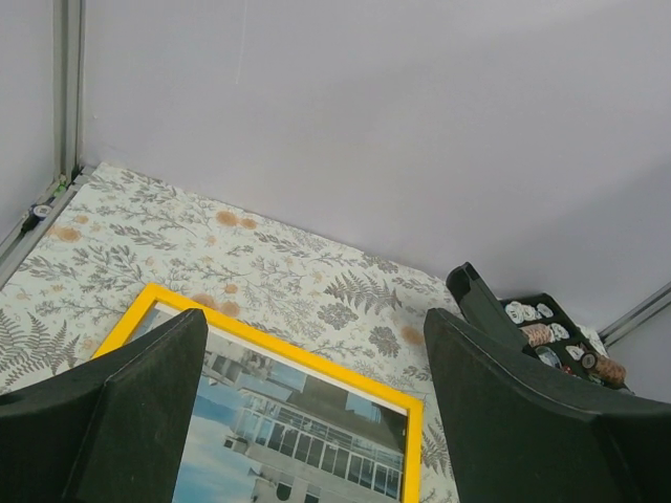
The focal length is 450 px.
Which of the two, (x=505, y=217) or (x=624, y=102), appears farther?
(x=505, y=217)

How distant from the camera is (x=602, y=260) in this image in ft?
3.003

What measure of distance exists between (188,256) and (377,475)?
426mm

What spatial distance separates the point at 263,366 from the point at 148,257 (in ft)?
0.803

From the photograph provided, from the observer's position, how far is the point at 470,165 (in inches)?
30.22

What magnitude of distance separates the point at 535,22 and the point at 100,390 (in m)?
0.706

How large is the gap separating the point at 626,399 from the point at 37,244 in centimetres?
71.6

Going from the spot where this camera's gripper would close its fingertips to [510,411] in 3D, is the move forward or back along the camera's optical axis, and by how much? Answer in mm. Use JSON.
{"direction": "back", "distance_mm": 65}

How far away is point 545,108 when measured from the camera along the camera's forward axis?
698mm

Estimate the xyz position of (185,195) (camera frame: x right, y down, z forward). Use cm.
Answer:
(-27.2, -10.1, 80.7)

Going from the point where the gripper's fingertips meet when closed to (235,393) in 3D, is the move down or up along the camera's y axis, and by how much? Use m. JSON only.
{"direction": "down", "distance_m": 0.164}

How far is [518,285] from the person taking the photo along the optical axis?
97.2 centimetres

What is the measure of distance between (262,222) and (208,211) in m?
0.101

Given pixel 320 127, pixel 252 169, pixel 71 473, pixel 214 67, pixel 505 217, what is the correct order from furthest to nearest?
1. pixel 505 217
2. pixel 252 169
3. pixel 320 127
4. pixel 214 67
5. pixel 71 473

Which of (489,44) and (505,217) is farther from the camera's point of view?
(505,217)

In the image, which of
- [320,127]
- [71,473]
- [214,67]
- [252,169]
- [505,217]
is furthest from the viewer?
[505,217]

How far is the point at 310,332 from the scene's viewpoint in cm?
70.4

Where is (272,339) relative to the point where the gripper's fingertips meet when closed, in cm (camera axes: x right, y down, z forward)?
(-8.8, 10.8, 51.0)

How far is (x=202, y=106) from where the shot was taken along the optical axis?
704 mm

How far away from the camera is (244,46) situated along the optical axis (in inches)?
25.20

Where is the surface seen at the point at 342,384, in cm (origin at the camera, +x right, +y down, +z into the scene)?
(0.9, 19.4, 65.7)

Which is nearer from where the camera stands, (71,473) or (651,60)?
(71,473)

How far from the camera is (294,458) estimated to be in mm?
553

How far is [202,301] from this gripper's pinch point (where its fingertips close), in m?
0.552

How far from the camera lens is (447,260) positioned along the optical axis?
92.3 centimetres

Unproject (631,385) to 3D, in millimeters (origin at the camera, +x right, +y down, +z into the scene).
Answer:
(642, 290, 981)

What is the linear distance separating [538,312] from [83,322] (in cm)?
80.9
